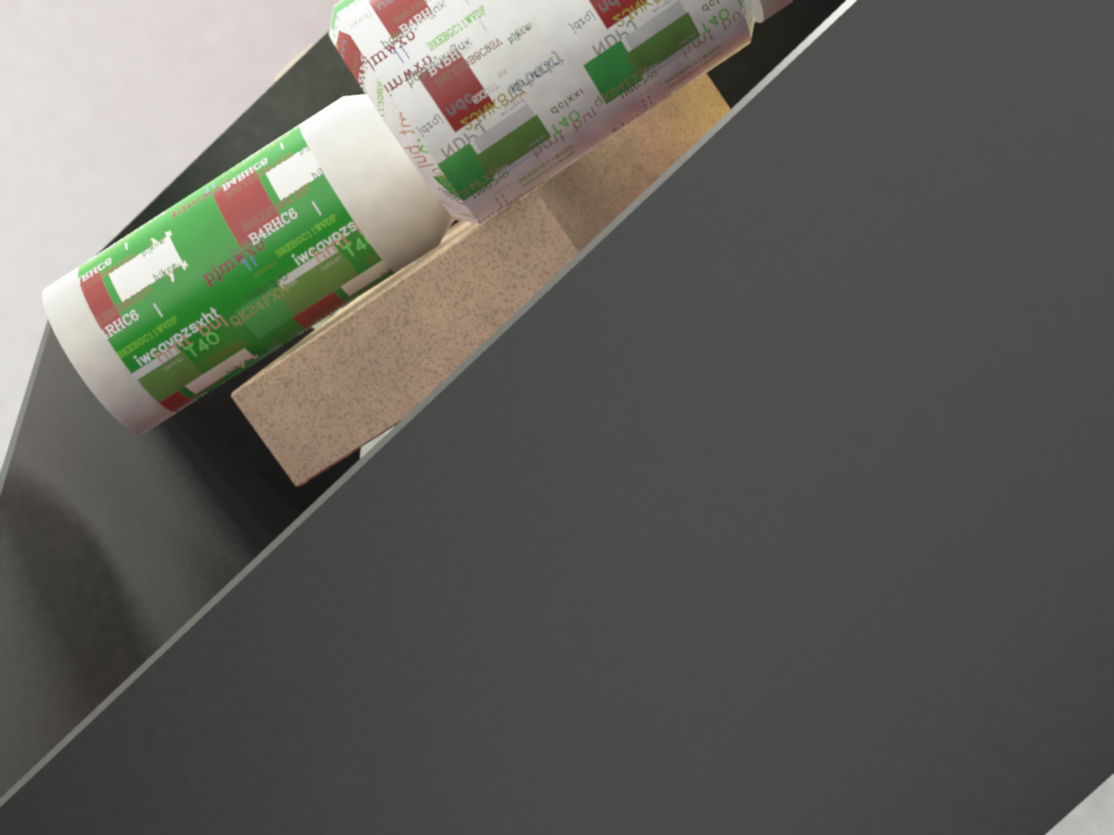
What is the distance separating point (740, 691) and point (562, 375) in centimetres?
8.1

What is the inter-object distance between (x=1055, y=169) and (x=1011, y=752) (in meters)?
0.128

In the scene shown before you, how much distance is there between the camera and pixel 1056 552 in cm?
42.6

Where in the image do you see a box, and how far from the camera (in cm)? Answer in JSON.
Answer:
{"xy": [456, 296], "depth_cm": 65.0}

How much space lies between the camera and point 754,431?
1.335 ft

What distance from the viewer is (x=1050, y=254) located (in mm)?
407

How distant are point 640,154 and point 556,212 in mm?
88

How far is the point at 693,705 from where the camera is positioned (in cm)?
42.2

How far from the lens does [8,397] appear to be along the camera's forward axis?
3747 millimetres

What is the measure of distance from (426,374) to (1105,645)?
0.288 metres

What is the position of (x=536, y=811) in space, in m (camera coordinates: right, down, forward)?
(-0.004, 0.083, 0.423)

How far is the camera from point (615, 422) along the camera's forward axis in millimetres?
401

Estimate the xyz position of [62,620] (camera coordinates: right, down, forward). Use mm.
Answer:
(-154, 63, 626)

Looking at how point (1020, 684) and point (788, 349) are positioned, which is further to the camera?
point (1020, 684)

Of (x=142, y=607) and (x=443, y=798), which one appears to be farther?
(x=142, y=607)

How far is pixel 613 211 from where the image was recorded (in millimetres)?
667

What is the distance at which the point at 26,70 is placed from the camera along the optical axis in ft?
12.940

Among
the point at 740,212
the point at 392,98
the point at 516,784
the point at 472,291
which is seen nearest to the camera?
the point at 740,212
